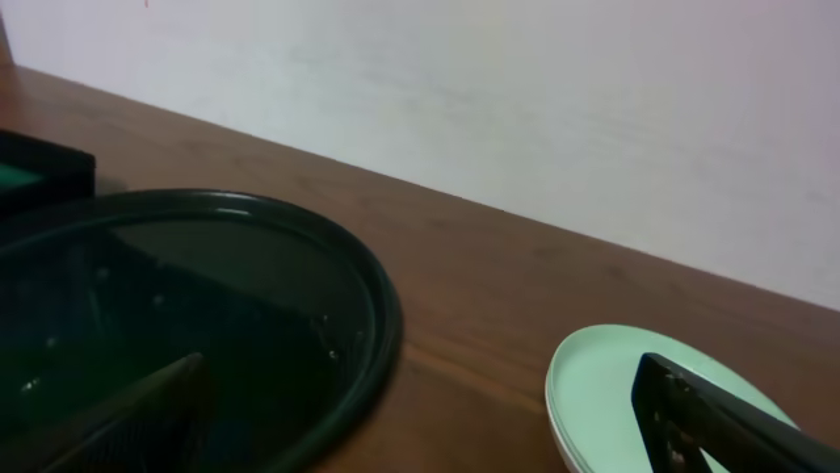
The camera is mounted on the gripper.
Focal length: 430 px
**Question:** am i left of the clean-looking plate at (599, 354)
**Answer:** yes

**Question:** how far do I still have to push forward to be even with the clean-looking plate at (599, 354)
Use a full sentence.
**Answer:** In the gripper's forward direction, the gap from the tips to the clean-looking plate at (599, 354) measures 210 millimetres.

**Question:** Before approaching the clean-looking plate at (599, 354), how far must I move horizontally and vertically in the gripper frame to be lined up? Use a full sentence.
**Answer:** Aligning the claw with the clean-looking plate at (599, 354) in the gripper frame takes 151 millimetres to the right and 166 millimetres down.

